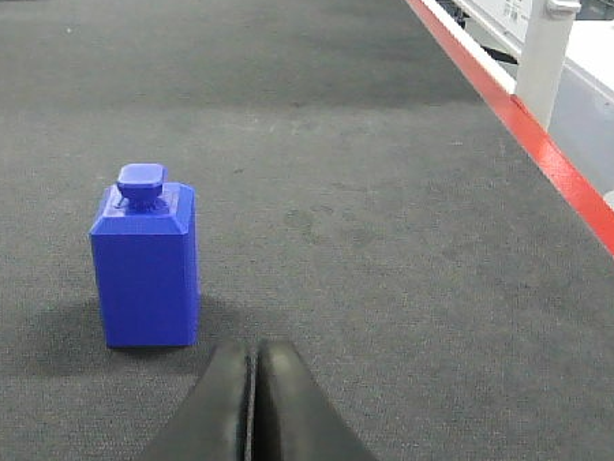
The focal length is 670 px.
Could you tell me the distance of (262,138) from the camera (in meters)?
0.58

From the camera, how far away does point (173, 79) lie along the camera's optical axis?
0.70 metres

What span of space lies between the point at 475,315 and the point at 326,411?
0.993 ft

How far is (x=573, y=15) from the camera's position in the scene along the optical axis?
649 mm

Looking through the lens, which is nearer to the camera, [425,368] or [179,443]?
[179,443]

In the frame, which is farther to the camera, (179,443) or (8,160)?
(8,160)

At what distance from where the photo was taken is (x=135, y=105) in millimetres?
634

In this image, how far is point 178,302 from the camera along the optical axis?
0.33 meters

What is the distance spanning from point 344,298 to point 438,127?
275 millimetres

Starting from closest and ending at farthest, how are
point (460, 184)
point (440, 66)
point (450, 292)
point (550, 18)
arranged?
1. point (450, 292)
2. point (460, 184)
3. point (550, 18)
4. point (440, 66)

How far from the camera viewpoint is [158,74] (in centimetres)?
71.1

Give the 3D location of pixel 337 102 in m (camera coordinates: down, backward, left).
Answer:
(-0.124, -0.660, -0.030)

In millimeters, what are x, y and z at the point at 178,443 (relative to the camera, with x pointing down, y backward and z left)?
(27, -84, 16)

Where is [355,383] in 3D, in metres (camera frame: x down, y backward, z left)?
(0.075, -0.334, -0.023)

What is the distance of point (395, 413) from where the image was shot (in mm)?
320

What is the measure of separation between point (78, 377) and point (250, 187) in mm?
216

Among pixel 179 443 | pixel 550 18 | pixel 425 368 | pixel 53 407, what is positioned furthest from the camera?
pixel 550 18

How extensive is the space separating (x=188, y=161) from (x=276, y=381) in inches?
17.76

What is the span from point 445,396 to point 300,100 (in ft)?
1.31

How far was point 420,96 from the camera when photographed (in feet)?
2.23

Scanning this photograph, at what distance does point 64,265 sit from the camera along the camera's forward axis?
40.6 centimetres

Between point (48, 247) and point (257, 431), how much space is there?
359 millimetres

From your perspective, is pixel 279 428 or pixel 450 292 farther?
pixel 450 292
